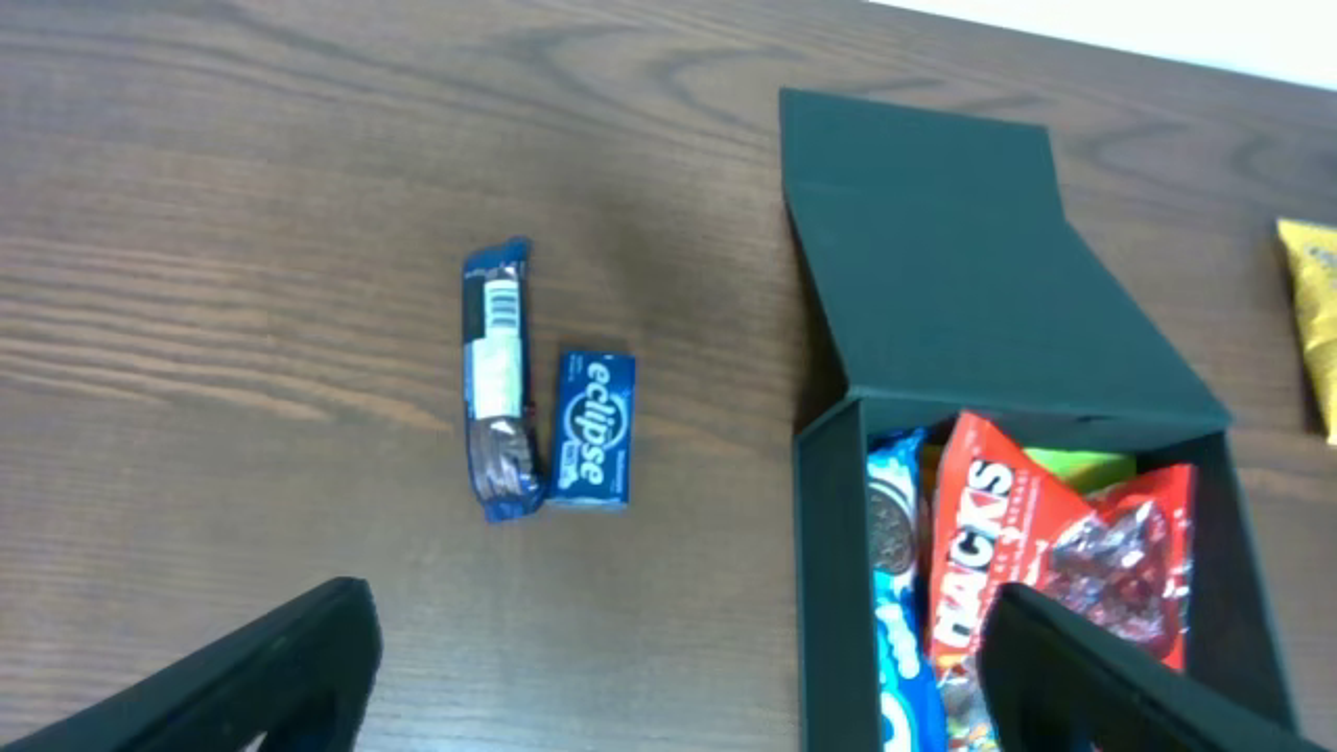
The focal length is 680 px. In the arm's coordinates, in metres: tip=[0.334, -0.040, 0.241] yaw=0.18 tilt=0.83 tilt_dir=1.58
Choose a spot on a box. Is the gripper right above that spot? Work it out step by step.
Box: pixel (976, 316)
Spot straight below the gripper: (574, 625)
Error right in the image ≈ 0.198 m
Error up in the image ≈ 0.156 m
Image right, in the arm's axes = (cos(yaw), sin(yaw)) = (cos(0.18), sin(0.18)) = (0.984, 0.179)
Image up, in the arm's axes = (-sin(yaw), cos(yaw)) = (-0.179, 0.984)
Move = error right × image right + error up × image up = 0.198 × (0.984, 0.179) + 0.156 × (-0.179, 0.984) = (0.167, 0.189) m
Goal = tip + move = (0.334, -0.040) + (0.167, 0.189) = (0.501, 0.149) m
Distance to move = √(0.167² + 0.189²) = 0.252 m
Lined up (within 0.02 m)? 0.252 ≥ 0.02, so no
